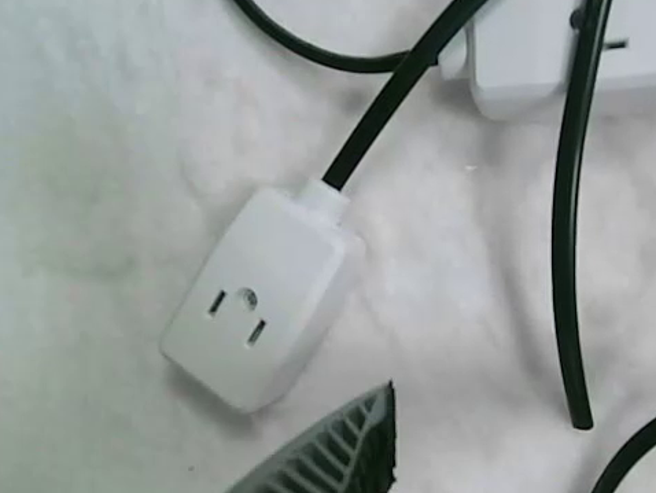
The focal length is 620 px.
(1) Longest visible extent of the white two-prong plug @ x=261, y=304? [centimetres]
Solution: 4.9 cm
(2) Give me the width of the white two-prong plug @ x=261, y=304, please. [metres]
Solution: 0.028 m
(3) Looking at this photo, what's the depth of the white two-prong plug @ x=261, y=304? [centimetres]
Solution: 12.7 cm
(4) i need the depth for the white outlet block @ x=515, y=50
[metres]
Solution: 0.117 m
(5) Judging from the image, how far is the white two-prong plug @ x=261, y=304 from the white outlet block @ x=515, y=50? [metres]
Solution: 0.070 m
